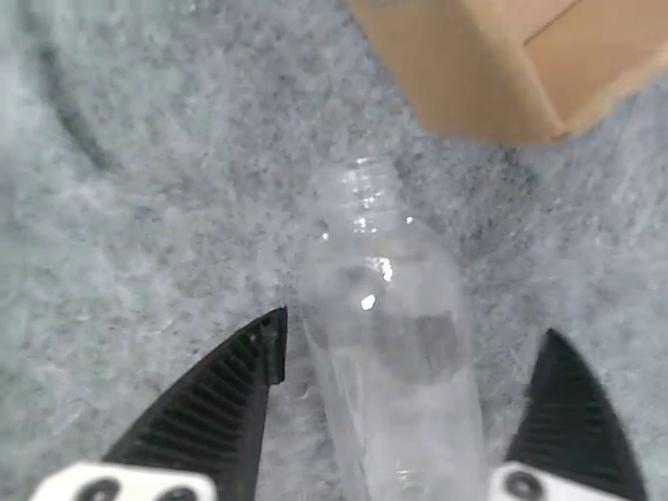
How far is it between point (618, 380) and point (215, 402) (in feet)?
0.529

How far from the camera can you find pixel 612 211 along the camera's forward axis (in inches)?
6.42

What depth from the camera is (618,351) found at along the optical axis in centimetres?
18.1

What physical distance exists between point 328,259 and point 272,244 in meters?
0.017

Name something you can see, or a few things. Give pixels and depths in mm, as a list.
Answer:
- uncapped bottle (388,283): 128 mm
- cardboard box (501,63): 81 mm

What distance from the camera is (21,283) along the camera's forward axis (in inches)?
4.76

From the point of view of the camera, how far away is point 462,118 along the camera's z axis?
107 millimetres

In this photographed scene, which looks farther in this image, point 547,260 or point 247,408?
point 547,260

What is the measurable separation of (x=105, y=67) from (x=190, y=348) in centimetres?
7.7

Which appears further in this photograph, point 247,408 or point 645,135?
point 645,135

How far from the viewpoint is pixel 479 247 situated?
15.4 centimetres

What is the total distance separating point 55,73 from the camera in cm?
11.2

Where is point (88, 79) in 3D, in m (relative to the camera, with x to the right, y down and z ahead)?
(-0.062, -0.041, 0.114)

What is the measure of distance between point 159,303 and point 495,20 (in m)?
0.107

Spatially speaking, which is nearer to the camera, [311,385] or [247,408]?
[247,408]

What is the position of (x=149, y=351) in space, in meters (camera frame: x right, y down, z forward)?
(-0.055, 0.028, 0.134)

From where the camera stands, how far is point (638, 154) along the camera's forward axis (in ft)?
0.525

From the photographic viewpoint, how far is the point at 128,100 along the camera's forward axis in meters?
0.117
